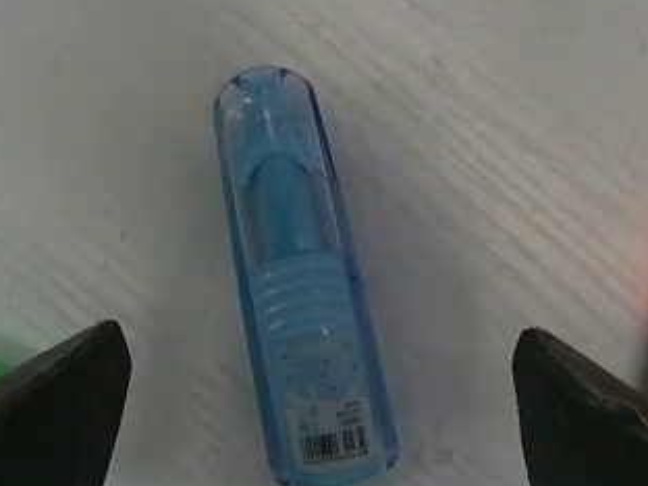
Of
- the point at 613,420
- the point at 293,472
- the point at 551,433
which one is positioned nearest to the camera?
the point at 613,420

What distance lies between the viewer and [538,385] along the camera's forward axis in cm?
13.0

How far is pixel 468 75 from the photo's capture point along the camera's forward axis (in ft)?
0.542

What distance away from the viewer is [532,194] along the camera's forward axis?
0.168 meters

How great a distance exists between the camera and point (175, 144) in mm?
168

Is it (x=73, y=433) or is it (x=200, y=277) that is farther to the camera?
(x=200, y=277)

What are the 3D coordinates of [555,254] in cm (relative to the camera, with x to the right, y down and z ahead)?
(4.9, 0.2, 16.9)

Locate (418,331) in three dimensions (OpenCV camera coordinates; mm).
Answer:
(20, 19, 172)

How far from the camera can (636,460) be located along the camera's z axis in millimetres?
86

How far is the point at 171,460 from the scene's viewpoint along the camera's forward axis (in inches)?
6.91

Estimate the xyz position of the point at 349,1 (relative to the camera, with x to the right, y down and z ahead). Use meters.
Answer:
(0.005, -0.048, 0.164)

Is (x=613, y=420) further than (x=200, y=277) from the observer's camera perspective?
No

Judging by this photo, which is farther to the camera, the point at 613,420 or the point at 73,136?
the point at 73,136

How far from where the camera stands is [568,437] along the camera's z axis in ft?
0.370

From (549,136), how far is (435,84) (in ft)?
0.085

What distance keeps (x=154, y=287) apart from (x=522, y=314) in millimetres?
77

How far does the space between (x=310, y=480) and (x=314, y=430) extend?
1.1 cm

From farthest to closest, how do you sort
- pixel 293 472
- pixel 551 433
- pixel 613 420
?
pixel 293 472, pixel 551 433, pixel 613 420

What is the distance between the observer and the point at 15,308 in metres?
0.172

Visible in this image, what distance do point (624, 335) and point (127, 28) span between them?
121 mm

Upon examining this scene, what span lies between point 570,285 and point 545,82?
4.3cm

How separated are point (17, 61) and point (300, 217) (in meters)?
0.066

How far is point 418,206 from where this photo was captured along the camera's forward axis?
0.552 feet
